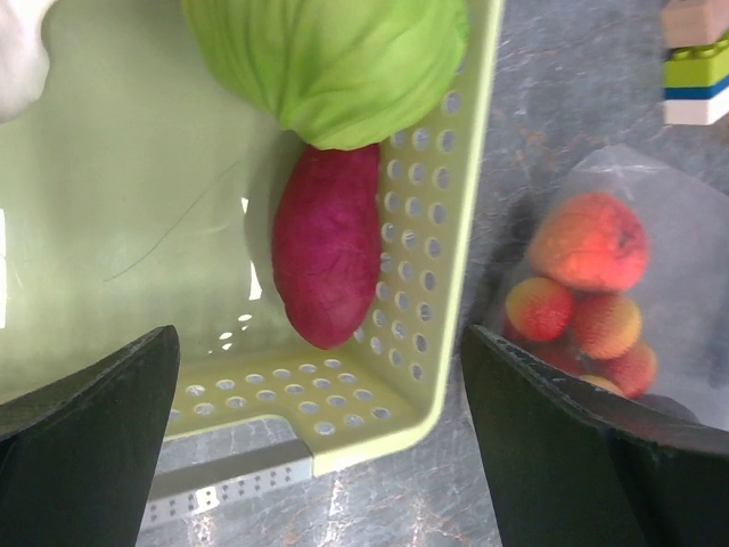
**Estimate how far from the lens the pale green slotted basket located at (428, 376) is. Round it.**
~0.22 metres

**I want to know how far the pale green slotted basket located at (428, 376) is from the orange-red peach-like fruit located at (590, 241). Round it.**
~0.14 metres

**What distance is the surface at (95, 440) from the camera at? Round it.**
~0.09 metres

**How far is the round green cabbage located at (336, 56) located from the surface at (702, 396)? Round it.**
~0.65 metres

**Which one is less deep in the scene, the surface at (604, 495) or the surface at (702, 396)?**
the surface at (604, 495)

